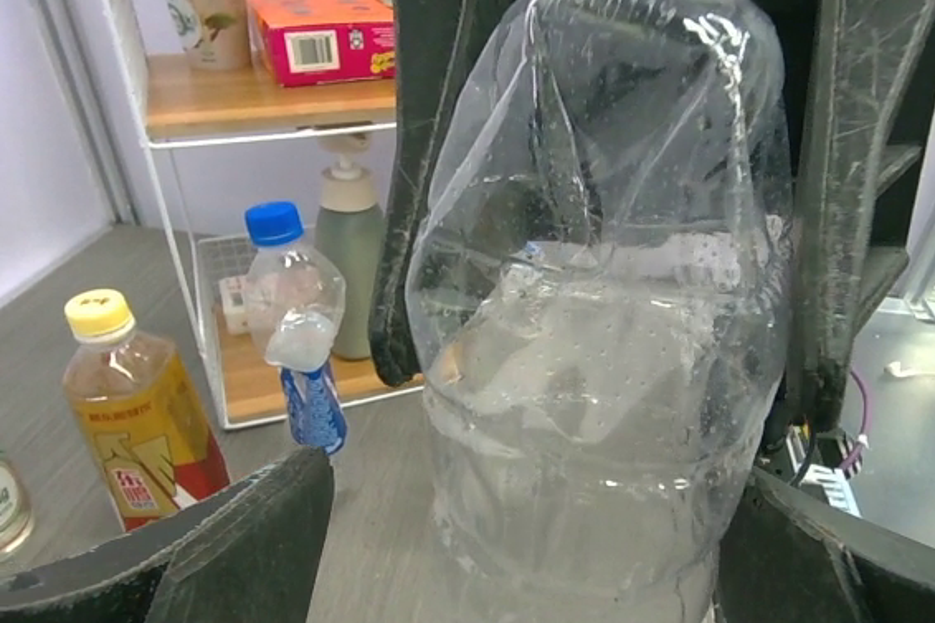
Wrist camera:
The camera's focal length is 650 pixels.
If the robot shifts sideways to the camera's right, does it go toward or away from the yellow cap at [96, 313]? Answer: Away from.
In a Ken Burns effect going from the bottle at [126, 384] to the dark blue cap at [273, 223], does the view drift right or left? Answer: Right.
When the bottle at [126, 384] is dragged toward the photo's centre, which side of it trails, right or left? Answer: Left.
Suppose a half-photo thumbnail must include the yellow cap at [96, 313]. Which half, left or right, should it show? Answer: Left.
